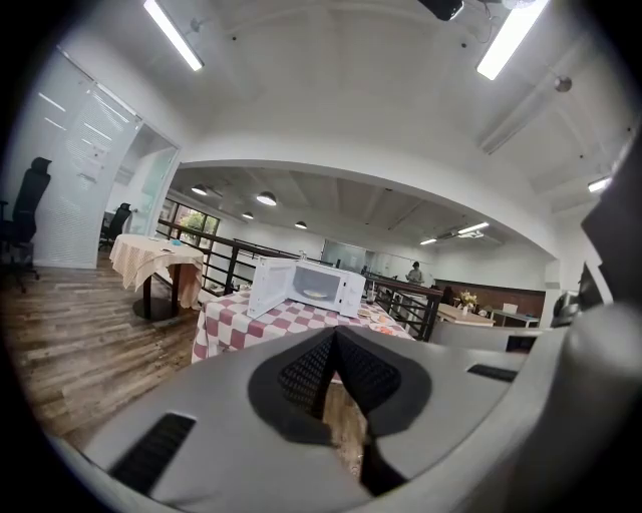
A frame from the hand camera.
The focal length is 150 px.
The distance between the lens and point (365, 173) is 1.60m.
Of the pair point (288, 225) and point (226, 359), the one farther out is point (288, 225).
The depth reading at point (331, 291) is 0.92m.
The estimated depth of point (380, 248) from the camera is 4.96m.
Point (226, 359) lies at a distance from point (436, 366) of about 0.10m.
